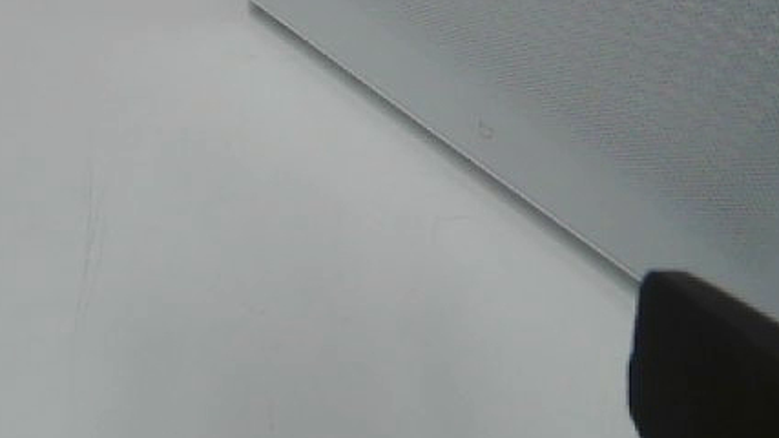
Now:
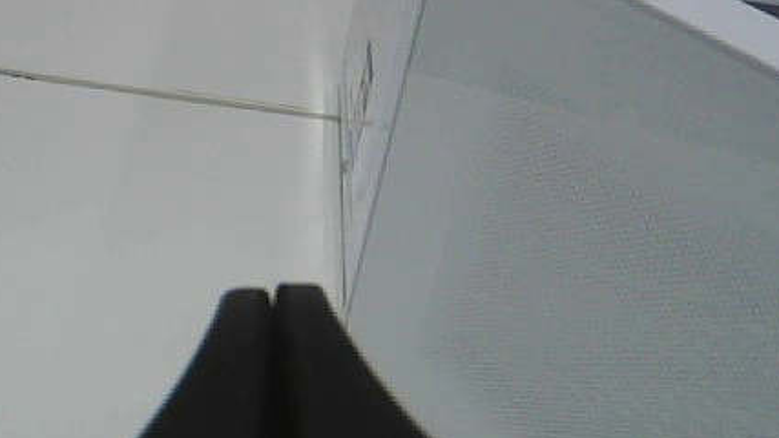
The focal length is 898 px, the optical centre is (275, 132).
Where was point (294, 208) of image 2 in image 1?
out of view
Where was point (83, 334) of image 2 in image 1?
[30, 16]
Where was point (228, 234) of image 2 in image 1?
out of view
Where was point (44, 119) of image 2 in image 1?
out of view
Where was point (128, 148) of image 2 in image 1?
out of view
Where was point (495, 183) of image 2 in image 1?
out of view
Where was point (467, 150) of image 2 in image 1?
out of view
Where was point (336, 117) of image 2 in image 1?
out of view
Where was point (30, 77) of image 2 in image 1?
out of view
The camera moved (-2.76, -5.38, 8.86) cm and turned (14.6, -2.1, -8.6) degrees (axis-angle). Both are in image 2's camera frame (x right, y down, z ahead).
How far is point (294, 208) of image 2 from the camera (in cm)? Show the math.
Match in image 1: out of view, so can't triangulate
Estimated depth ≈ 55.8 cm
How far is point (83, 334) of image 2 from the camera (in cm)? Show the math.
Match in image 1: (30, 16)
Lens distortion: small
Corrected for the turn = (30, 16) rotated by (-14.6, 2.1, 8.6) degrees = (69, 213)
Disparity in y = 213 - 334 = -121 px
Pixels from centre = 213 - 132 = 81 px
Depth = (focal length * move down - pixels from centre * move ahead) / disparity = (898 * (-5.38) - 81 * 8.86) / (-121) = (-4831.24 - 717.66) / (-121) = -5548.9 / (-121) = 45.9 cm
